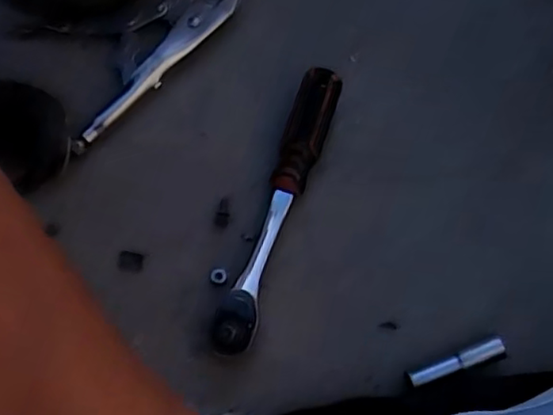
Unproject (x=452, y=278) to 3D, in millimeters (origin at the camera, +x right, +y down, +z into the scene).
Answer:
(143, 57, 513)

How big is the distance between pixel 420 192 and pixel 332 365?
0.160 meters

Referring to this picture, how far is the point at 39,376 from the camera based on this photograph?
206 millimetres

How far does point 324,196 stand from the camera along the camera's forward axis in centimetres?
52.5

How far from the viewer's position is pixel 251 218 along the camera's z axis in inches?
21.11

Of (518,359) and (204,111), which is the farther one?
(204,111)

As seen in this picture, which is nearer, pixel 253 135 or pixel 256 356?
pixel 256 356

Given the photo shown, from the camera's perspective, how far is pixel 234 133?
21.96 inches

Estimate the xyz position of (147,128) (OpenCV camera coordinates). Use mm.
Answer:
(-113, -69, 555)

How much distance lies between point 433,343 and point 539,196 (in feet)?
0.504

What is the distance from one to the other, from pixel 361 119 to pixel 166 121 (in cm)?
17.0

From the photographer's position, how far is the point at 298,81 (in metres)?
0.565

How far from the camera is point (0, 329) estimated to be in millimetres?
202

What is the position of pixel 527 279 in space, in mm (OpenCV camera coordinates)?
(203, 59, 514)

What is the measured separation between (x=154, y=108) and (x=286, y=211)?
151 millimetres

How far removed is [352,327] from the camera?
0.505 meters

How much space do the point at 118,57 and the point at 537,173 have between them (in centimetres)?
37.8

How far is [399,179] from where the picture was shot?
53.2 centimetres

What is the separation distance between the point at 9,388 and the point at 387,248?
36.3 centimetres

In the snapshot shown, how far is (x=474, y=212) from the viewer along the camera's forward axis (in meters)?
0.526
